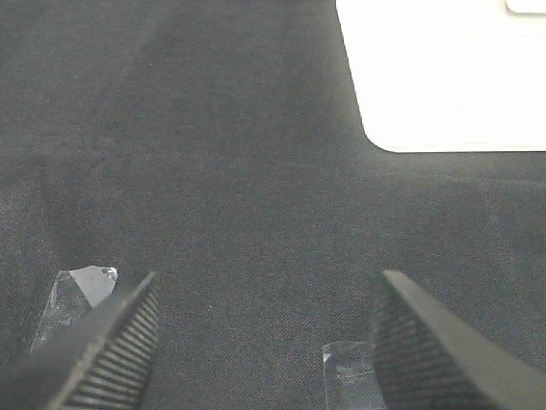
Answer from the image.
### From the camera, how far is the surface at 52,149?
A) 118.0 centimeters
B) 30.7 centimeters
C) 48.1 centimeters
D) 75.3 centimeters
C) 48.1 centimeters

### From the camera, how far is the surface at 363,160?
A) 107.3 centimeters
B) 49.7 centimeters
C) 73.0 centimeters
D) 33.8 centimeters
B) 49.7 centimeters

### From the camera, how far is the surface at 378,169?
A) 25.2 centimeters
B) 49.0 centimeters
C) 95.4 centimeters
B) 49.0 centimeters

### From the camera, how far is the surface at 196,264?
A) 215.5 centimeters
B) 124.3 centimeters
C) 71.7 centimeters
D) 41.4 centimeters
D) 41.4 centimeters

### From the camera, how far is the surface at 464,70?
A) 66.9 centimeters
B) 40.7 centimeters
B) 40.7 centimeters

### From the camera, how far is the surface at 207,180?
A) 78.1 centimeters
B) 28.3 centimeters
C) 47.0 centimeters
C) 47.0 centimeters

